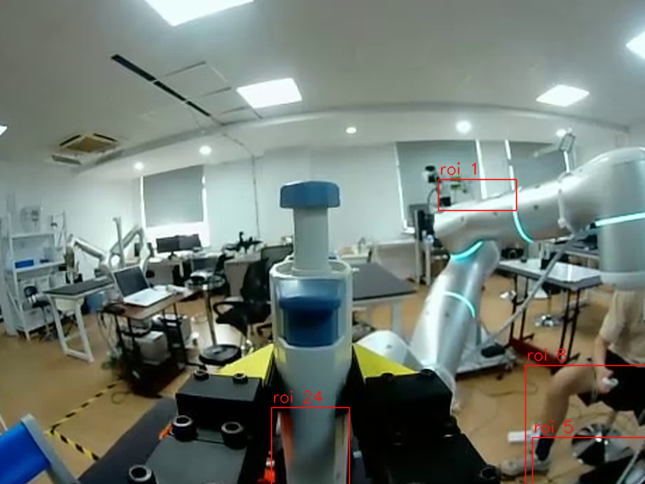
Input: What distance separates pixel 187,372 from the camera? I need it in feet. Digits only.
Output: 7.3
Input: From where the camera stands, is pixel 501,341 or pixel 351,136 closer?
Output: pixel 501,341
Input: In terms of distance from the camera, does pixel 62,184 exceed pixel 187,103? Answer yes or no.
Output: Yes.
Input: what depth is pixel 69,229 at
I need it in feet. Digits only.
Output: 12.2
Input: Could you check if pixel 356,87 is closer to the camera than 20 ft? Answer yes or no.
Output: Yes.
